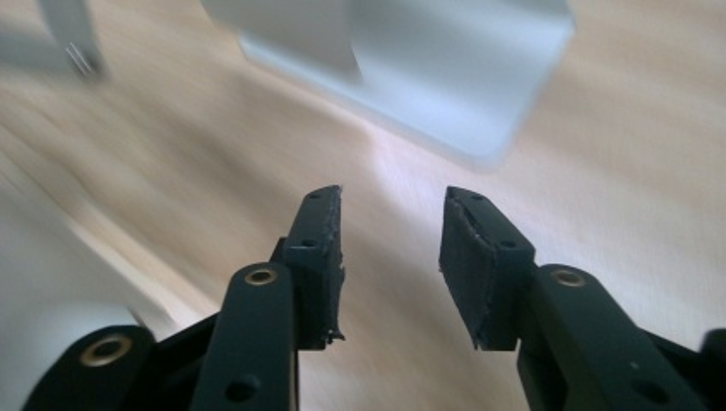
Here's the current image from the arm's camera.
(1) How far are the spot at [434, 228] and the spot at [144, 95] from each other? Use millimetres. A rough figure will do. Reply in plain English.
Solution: I'd say 149 mm.
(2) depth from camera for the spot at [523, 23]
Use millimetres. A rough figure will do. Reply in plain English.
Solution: Depth: 168 mm.
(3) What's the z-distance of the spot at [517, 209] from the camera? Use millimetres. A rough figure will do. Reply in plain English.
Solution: 140 mm or so.
